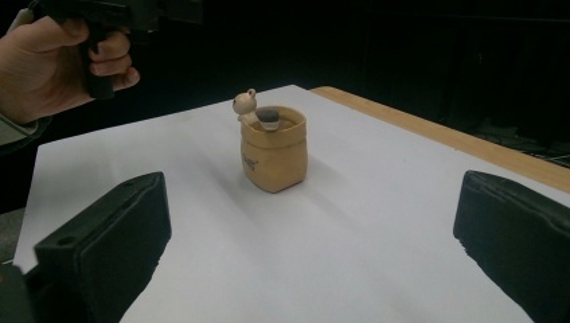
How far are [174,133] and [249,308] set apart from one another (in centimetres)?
34.7

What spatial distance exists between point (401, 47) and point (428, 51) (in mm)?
122

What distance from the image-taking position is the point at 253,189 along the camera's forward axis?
1.123ft

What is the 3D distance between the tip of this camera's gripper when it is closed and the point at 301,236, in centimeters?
17.5

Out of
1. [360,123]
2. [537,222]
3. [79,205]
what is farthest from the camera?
[360,123]

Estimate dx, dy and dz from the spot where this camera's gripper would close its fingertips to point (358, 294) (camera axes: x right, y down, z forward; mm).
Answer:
(47, 94, 109)

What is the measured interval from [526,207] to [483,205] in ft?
0.04

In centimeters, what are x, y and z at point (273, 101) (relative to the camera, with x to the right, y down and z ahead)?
(-2.2, -12.2, 60.0)

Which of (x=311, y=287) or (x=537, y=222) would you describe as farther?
(x=311, y=287)

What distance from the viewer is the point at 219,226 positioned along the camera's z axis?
29.0 cm

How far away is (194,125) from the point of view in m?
0.51

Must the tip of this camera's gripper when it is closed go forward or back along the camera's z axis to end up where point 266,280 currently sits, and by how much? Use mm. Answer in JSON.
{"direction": "forward", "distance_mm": 123}

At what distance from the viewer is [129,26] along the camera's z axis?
0.767 feet

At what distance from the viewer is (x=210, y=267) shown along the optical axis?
0.25 m

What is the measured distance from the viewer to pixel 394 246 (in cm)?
25.9

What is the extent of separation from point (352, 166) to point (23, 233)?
36.7cm

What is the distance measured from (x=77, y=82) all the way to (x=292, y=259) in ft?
0.95

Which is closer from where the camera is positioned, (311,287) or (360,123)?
(311,287)

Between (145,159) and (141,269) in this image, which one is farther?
(145,159)

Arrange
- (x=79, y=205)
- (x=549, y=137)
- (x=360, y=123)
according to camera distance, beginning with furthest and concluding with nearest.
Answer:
(x=549, y=137) → (x=360, y=123) → (x=79, y=205)

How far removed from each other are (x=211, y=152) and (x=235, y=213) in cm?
14.5

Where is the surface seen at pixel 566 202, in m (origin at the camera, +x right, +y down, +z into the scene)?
(0.288, 0.042, 0.297)

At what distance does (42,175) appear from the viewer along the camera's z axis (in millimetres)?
387

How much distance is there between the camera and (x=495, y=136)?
175.7 centimetres

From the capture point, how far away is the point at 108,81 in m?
0.31

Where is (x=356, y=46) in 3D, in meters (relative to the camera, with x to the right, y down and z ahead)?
(0.355, -0.563, 1.430)

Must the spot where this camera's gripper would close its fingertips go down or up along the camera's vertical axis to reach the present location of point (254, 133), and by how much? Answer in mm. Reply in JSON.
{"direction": "up", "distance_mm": 35}
